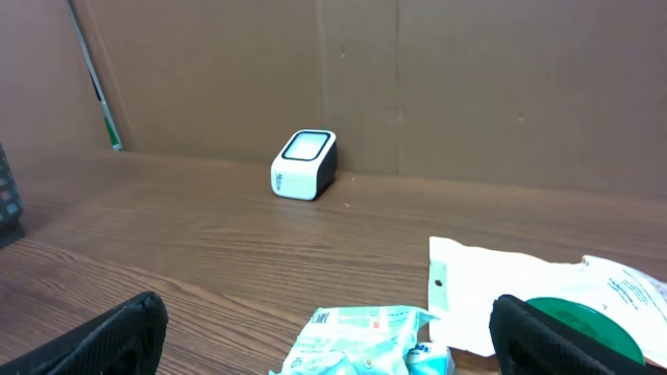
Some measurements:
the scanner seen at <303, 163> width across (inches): 4.7
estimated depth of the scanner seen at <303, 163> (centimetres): 56.4
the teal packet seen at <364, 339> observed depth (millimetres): 260
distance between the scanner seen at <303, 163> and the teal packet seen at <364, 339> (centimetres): 34.9
